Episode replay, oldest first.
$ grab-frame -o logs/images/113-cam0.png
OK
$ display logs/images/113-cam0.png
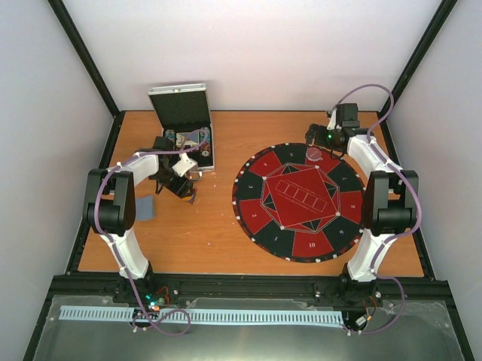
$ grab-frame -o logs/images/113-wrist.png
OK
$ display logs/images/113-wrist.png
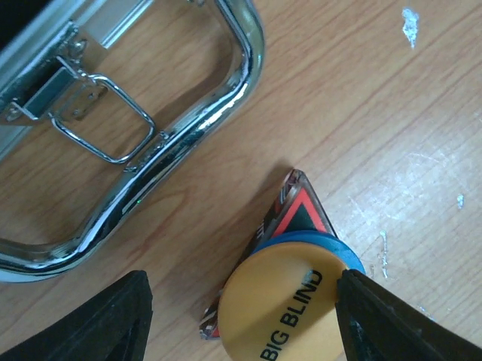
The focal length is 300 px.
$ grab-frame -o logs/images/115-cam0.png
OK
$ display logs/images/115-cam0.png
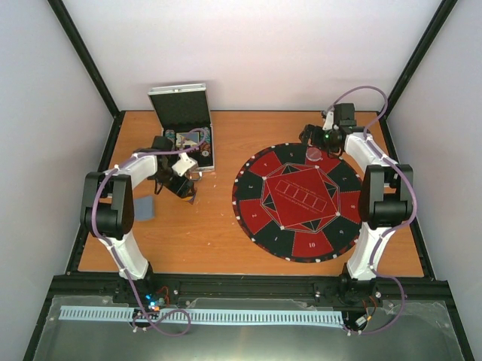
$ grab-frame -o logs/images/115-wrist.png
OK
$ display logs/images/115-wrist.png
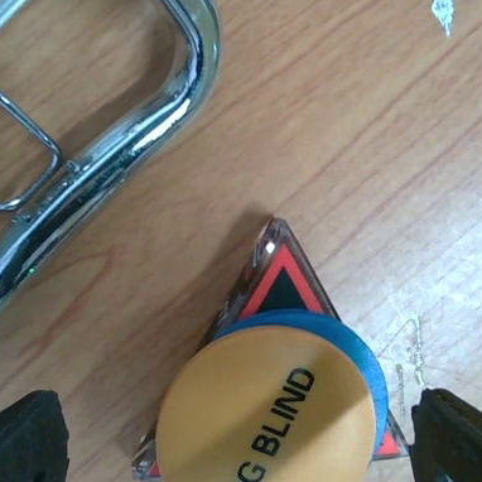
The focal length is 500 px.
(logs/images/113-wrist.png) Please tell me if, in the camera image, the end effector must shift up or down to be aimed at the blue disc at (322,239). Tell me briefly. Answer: Up, in the image.
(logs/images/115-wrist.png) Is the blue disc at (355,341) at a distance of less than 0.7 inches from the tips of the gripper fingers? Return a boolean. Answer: False
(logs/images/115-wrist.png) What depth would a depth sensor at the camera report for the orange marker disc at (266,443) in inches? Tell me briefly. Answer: 4.2 inches from the camera.
